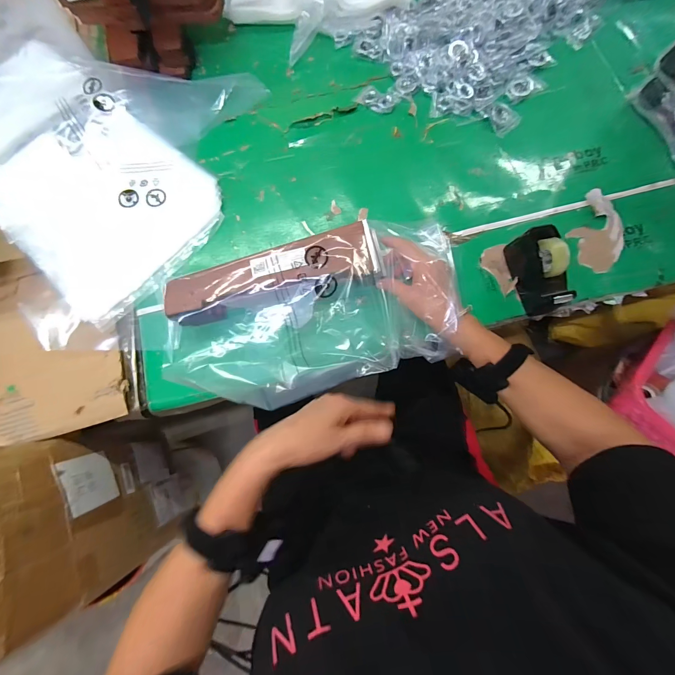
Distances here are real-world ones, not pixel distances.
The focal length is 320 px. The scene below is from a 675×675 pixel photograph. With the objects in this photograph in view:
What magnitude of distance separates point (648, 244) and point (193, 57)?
83.0 centimetres

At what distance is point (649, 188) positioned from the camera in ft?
1.62

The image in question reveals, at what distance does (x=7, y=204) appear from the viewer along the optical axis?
0.51m

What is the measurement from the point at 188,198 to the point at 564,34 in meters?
0.71

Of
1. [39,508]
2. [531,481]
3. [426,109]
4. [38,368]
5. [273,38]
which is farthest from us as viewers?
[531,481]

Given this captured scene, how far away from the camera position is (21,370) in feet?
1.53

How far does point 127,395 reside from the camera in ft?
1.50

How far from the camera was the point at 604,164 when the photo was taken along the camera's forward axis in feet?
1.69

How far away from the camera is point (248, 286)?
1.478ft

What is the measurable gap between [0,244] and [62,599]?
505 millimetres

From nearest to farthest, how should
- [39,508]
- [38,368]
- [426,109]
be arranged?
[39,508] < [38,368] < [426,109]

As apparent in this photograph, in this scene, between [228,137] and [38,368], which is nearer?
[38,368]

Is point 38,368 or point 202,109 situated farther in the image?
point 202,109

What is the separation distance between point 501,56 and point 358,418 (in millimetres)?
647

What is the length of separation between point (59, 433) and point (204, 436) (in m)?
0.60

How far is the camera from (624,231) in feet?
1.62

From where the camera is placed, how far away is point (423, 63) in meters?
0.55

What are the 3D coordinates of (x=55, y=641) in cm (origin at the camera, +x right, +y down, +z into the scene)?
(-83.4, 89.8, 95.3)

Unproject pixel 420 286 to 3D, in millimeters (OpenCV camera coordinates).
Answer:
(109, -68, 423)

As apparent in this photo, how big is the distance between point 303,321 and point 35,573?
405mm

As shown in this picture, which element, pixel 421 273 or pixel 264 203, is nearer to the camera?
pixel 421 273

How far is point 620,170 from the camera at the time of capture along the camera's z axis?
51.9cm

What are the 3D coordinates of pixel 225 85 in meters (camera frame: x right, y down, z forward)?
(-0.196, -0.441, 0.557)
